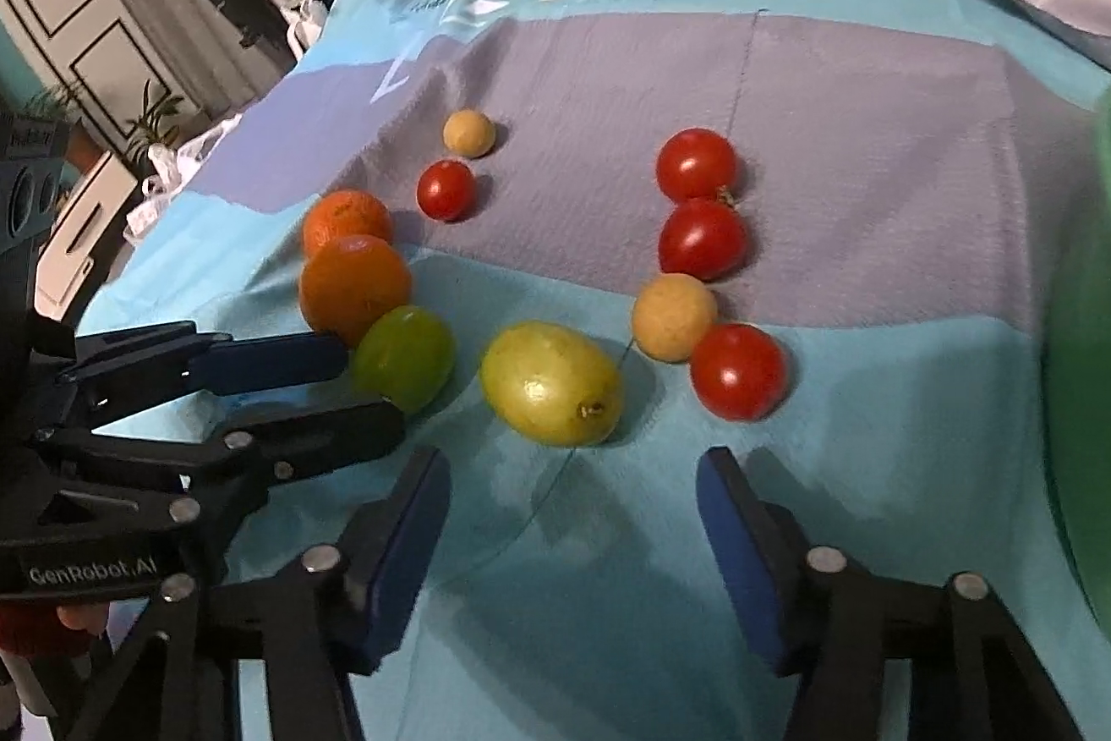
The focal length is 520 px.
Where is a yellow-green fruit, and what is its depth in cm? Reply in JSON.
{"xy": [551, 395], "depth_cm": 13.6}
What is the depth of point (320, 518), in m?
0.146
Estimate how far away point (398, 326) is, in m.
0.165
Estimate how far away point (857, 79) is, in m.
0.186
